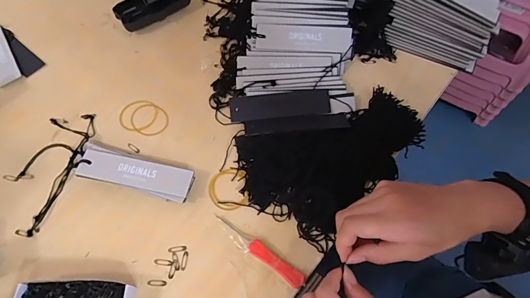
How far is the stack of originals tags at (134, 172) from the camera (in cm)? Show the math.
Opposite edges: (82, 157), (191, 186)
Physical size parallel to the image plane ≈ 13.0 cm
Size in pixels = √((191 − 82)² + (186 − 157)²) = 113 px
Focal length ≈ 340 px
Depth = focal length × physical size / size in pixels = 340 × 13.0 / 113 = 39.1 cm
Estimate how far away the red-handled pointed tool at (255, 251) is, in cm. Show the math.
Opposite edges: (215, 215), (304, 281)
Physical size parallel to the image plane ≈ 11.7 cm
Size in pixels = √((304 − 215)² + (281 − 215)²) = 111 px
Depth = focal length × physical size / size in pixels = 340 × 11.7 / 111 = 35.8 cm
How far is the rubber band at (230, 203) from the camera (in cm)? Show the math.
Opposite edges: (228, 168), (228, 211)
Physical size parallel to the image plane ≈ 4.9 cm
Size in pixels = 211 − 168 = 43 px
Depth = focal length × physical size / size in pixels = 340 × 4.9 / 43 = 38.7 cm
